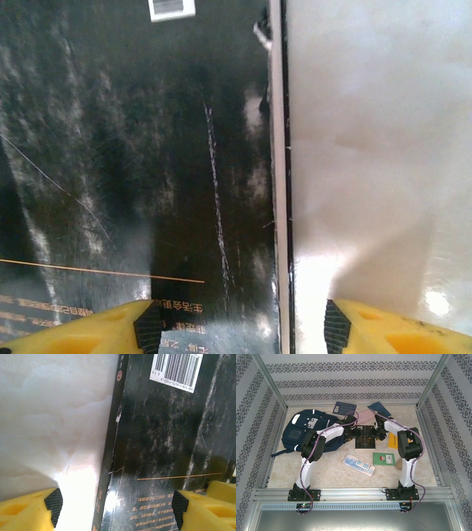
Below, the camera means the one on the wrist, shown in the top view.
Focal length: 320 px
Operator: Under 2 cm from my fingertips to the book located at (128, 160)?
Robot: No
